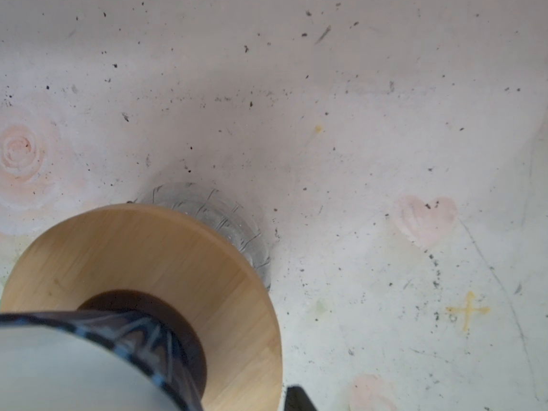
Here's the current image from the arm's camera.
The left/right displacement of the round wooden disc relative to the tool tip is 1.5 in left.
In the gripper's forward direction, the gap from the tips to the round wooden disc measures 1.6 in.
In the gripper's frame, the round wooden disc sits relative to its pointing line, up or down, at 1.0 in up.
